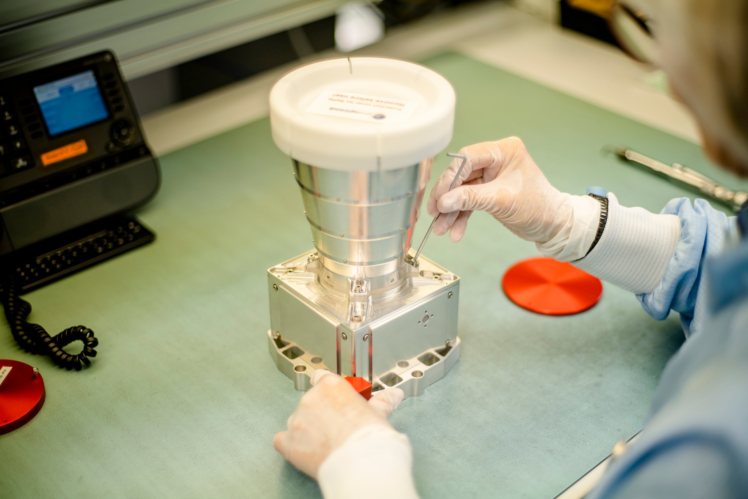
In the real world, how wide is the white knit cuff near (633, 247)? Give it in centimetres. Leave out the unit.
=> 9.6
size check: the red circular disc near (550, 286) or the white protective cover near (360, 132), which wins?
=> white protective cover
please estimate depth for the white knit cuff near (633, 247)
Give it in centimetres. Leave out the unit.
=> 94.9
Estimate depth: the red circular disc near (550, 286). Give it in centimetres. Leave out the unit.
=> 106.1
